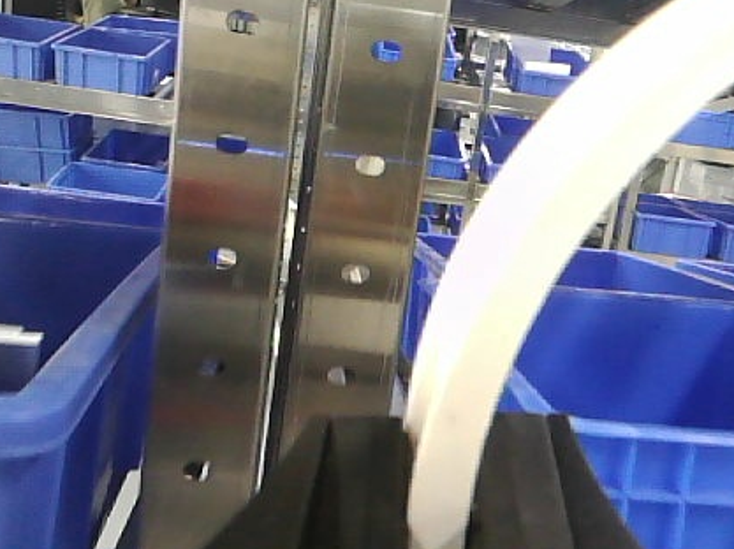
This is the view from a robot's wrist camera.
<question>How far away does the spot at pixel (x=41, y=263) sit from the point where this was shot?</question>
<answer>70.4 cm</answer>
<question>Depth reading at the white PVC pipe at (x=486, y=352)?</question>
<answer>9.5 cm</answer>
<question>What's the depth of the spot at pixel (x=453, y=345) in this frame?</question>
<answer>9.7 cm</answer>
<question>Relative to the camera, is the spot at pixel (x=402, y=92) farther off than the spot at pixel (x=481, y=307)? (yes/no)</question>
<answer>Yes</answer>
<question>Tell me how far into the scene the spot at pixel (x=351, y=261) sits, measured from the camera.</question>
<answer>36.5 cm</answer>
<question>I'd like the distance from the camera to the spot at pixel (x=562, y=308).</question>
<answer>79.1 cm</answer>
